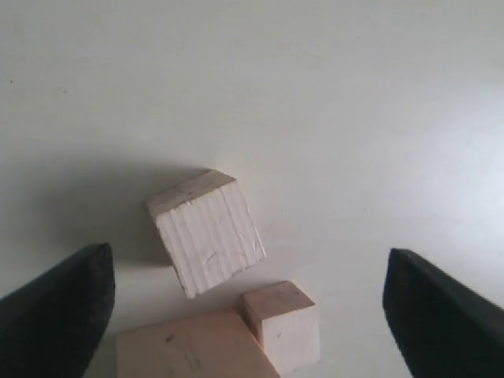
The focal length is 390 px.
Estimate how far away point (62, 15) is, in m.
0.217
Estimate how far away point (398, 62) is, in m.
0.298
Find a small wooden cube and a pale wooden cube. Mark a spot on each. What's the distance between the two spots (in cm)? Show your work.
Small wooden cube: at (282, 316), depth: about 24.5 cm
Pale wooden cube: at (210, 238), depth: about 21.1 cm
Offset in the image plane: about 6.9 cm
Depth offset = 24.5 - 21.1 = 3.4 cm
Distance = sqrt(offset in the image plane^2 + depth offset^2) = sqrt(6.9^2 + 3.4^2) = 7.7 cm
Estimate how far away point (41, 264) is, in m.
0.227
